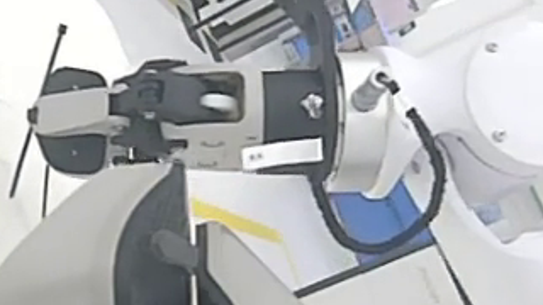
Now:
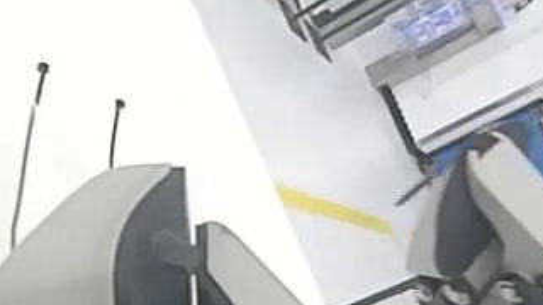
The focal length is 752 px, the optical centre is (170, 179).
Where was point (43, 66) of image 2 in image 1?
out of view
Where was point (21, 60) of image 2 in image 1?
out of view
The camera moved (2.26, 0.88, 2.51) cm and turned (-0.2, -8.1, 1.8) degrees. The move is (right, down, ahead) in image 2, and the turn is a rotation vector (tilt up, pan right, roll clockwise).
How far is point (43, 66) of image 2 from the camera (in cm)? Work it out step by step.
Same point in image 1: out of view, so can't triangulate
Depth by eye ≈ 45.0 cm
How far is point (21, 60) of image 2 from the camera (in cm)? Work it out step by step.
Same point in image 1: out of view, so can't triangulate
Depth by eye ≈ 43.6 cm
